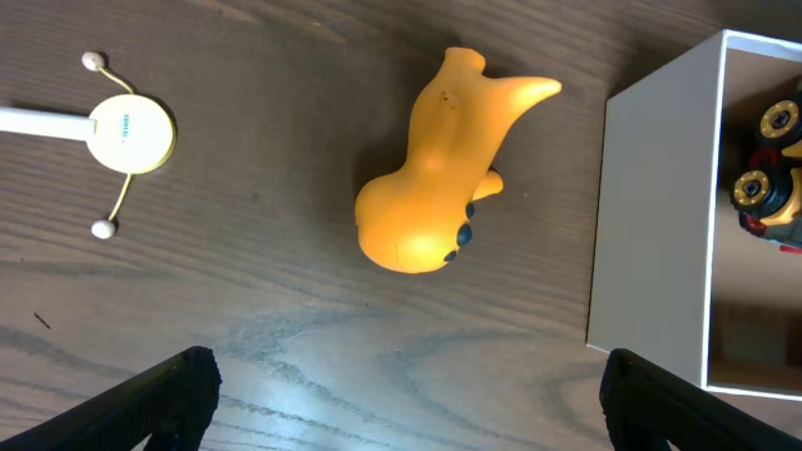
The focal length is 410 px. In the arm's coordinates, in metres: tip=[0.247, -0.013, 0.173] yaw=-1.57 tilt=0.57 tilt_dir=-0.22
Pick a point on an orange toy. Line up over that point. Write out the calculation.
Orange toy: pixel (414, 202)
Where the gripper would land: (364, 302)
Gap right in the picture: about 0.023 m
Gap up in the picture: about 0.059 m
Picture right, in the arm's axes = (cos(yaw), sin(yaw)) = (cos(-1.57), sin(-1.57)) = (0.001, -1.000)
Picture up, in the arm's axes = (-sin(yaw), cos(yaw)) = (1.000, 0.001)
Move = gap right * picture right + gap up * picture up = 0.023 * (0.001, -1.000) + 0.059 * (1.000, 0.001) = (0.059, -0.023) m
Target = tip + move = (0.247, -0.013) + (0.059, -0.023) = (0.306, -0.036) m
Distance to move = sqrt(0.059^2 + (-0.023)^2) = 0.063 m
Lined up before moving (within 0.02 m)? 0.063 >= 0.02, so no
